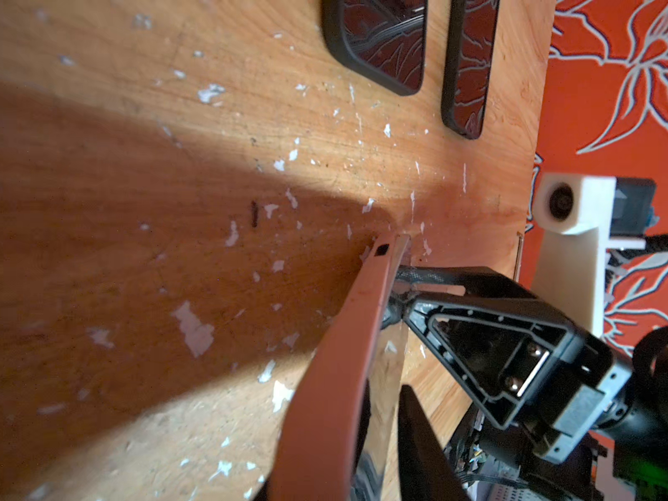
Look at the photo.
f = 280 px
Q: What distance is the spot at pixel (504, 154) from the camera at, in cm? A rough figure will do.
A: 35 centimetres
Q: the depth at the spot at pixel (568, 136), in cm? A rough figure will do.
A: 54 centimetres
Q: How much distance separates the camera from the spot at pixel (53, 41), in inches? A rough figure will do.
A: 3 inches
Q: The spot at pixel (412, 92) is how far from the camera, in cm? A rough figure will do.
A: 16 centimetres
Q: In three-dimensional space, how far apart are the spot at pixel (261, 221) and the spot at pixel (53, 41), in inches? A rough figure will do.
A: 3 inches
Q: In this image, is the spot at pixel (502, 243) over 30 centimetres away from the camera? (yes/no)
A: yes
